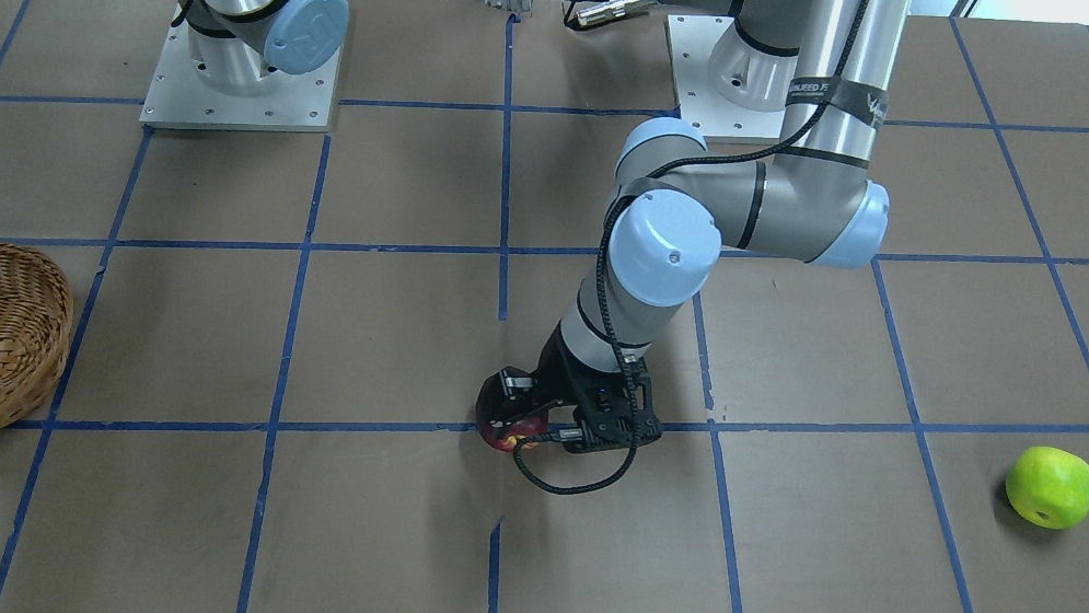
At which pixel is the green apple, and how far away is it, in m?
(1052, 487), 0.774 m
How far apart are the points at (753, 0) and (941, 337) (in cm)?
48.3
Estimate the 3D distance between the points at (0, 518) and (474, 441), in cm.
48.5
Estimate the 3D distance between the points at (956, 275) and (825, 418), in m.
0.29
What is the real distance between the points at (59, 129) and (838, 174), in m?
1.01
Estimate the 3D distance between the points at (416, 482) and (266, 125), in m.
0.56
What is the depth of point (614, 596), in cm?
76.9
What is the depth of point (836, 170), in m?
0.60
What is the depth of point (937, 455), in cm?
86.1
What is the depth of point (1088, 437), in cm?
87.6
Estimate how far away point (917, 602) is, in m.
0.78
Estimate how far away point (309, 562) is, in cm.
77.2
